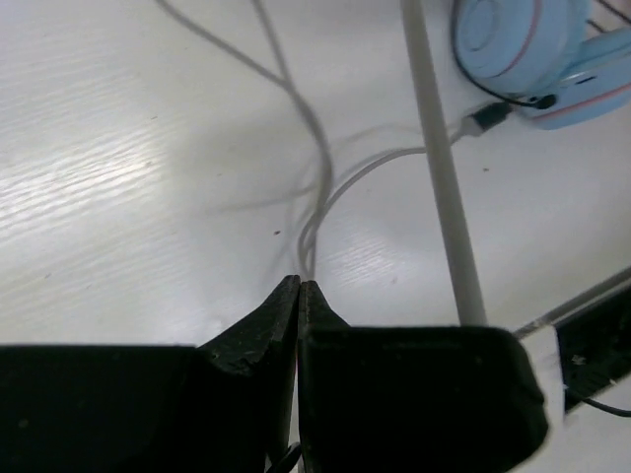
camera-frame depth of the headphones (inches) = 9.8
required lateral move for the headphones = right
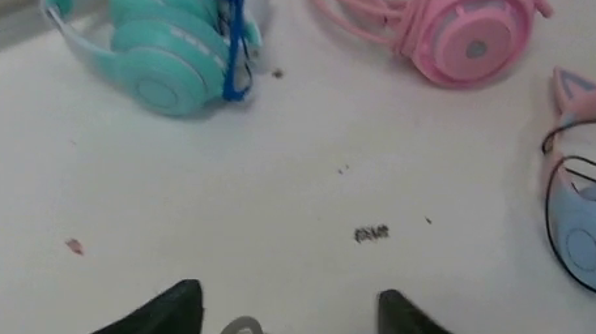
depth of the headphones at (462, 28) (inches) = 15.6
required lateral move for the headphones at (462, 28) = right
